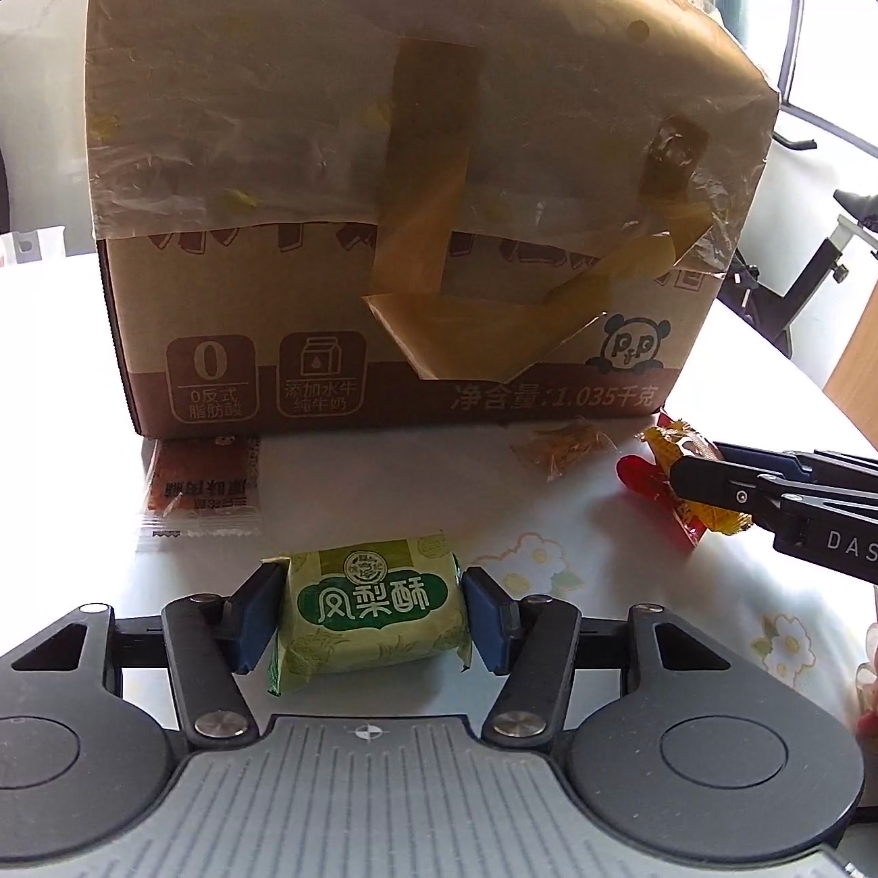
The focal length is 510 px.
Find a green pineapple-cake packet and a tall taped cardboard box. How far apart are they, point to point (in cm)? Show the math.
Green pineapple-cake packet: pixel (370, 605), depth ~ 12.9 cm
Tall taped cardboard box: pixel (358, 211), depth ~ 15.3 cm
Difference across the image ~ 12.0 cm
Depth difference = 15.3 - 12.9 = 2.4 cm
Total distance = sqrt(difference across the image**2 + depth difference**2) = sqrt(12.0**2 + 2.4**2) = 12.2 cm
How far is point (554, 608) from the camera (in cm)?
9.7
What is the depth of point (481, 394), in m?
0.224
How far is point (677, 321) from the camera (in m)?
0.219
